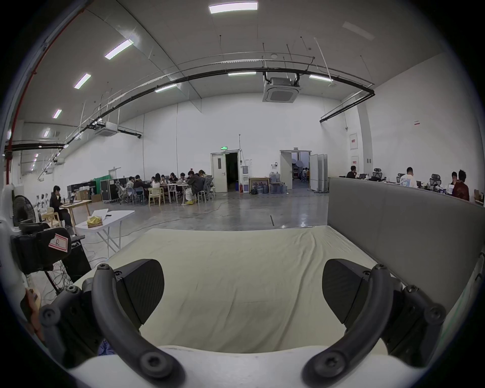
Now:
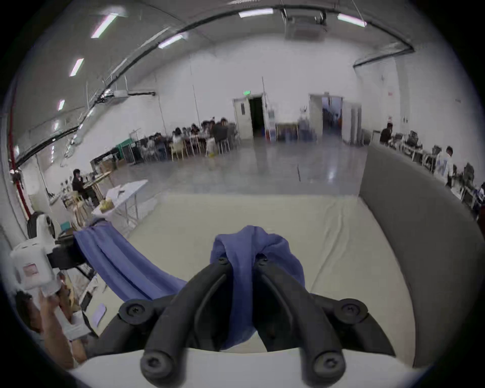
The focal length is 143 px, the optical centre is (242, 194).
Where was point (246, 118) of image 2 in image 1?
[222, 172]
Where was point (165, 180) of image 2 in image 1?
[141, 222]
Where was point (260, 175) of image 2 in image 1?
[235, 222]
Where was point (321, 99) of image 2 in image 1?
[291, 154]
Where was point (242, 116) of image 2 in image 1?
[218, 170]
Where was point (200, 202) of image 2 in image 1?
[185, 236]
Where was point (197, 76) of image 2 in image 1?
[181, 127]
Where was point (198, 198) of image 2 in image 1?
[182, 233]
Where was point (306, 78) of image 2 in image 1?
[278, 136]
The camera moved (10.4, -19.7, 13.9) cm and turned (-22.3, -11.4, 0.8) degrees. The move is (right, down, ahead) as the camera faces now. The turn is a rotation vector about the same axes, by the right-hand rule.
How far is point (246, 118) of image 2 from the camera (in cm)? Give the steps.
Same point in image 1: (222, 172)
Lens distortion: too large to triangulate
Depth ≈ 619.8 cm
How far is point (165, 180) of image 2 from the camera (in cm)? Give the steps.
Same point in image 1: (141, 222)
Lens distortion: too large to triangulate
Depth ≈ 335.4 cm
